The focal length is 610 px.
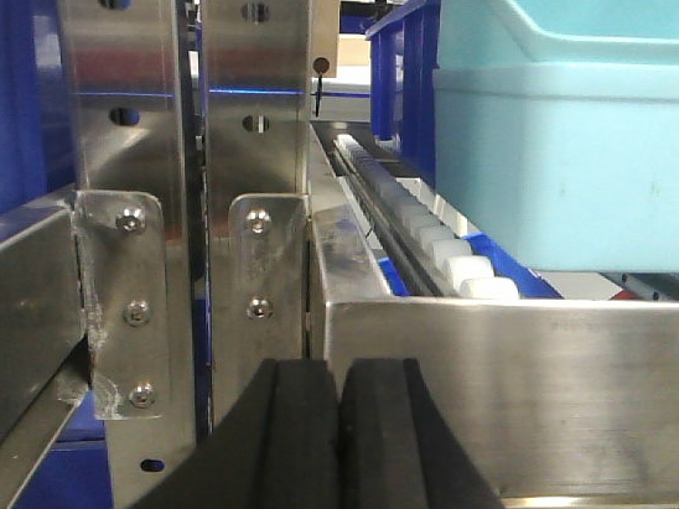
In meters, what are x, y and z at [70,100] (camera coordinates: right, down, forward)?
(-0.121, -0.069, 0.270)

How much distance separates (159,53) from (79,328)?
0.475 feet

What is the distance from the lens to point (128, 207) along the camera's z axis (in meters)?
0.289

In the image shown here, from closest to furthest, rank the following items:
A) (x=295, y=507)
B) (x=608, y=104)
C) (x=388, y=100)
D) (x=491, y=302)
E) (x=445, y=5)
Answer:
(x=295, y=507), (x=491, y=302), (x=608, y=104), (x=445, y=5), (x=388, y=100)

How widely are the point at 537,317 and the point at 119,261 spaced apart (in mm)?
199

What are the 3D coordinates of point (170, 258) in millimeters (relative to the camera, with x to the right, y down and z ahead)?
(-84, 2, 301)

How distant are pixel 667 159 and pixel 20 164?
0.315m

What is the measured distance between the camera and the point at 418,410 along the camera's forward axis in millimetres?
98

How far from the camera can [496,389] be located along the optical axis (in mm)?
207

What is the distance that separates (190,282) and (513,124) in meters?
0.184

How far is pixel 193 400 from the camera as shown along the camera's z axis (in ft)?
1.107

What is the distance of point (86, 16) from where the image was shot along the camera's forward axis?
0.827 ft

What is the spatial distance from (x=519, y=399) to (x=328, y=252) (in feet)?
0.288

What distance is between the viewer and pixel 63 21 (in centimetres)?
25.4

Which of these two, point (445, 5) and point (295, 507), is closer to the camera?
point (295, 507)

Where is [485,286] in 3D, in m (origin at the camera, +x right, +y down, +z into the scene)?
(0.070, 0.015, 0.298)

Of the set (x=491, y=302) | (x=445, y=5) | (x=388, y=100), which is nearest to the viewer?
(x=491, y=302)

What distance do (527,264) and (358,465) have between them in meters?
0.252

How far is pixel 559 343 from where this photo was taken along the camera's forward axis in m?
0.203

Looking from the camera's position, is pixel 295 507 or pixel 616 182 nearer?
pixel 295 507

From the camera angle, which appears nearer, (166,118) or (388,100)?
(166,118)

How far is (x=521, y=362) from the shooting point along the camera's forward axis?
8.06 inches

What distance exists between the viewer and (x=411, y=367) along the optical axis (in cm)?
11.1
